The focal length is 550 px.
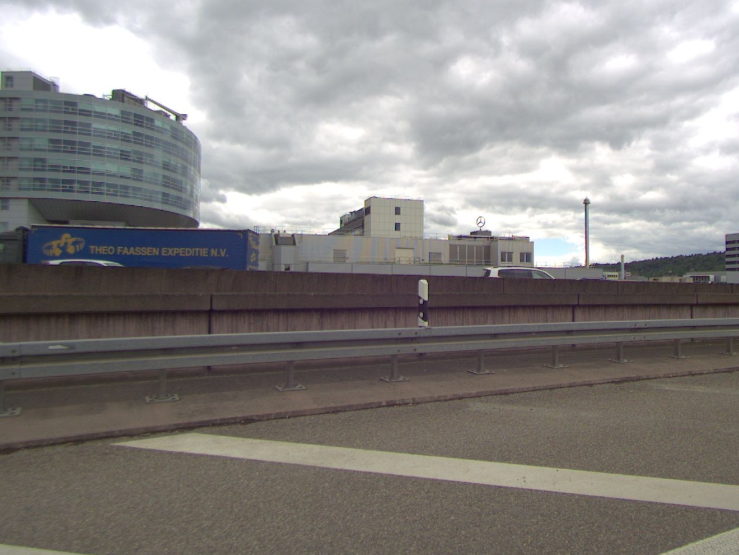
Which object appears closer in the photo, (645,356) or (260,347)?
(260,347)

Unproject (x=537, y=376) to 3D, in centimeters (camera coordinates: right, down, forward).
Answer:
(220, 125, 710)

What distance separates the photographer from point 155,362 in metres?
5.37

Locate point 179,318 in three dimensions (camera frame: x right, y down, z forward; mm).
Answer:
(-2239, 460, 6772)

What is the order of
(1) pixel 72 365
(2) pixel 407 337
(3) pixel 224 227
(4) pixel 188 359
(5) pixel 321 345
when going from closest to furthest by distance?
(1) pixel 72 365 → (4) pixel 188 359 → (5) pixel 321 345 → (2) pixel 407 337 → (3) pixel 224 227

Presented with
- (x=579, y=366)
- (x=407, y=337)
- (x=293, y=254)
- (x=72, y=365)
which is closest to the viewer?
(x=72, y=365)

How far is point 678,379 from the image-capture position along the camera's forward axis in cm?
733

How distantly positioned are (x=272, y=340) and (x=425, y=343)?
1.87 metres

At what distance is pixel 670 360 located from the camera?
8.39 meters

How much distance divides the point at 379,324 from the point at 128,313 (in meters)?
3.19

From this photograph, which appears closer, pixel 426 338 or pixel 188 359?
pixel 188 359

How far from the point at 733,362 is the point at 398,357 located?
17.4 ft

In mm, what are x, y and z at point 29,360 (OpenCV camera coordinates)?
(-2896, 677, 5010)

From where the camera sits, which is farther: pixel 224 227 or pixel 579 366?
pixel 224 227

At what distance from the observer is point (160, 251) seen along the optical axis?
3523 cm

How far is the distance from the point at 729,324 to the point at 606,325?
2876 millimetres

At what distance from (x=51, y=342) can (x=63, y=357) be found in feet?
0.58

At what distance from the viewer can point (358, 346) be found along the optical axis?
6339 millimetres

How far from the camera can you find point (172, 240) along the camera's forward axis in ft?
116

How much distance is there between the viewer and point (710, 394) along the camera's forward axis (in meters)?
6.39

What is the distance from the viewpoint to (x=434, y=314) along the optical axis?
8.25 meters

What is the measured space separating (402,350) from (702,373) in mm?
4712

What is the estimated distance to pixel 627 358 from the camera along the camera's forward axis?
8408 millimetres
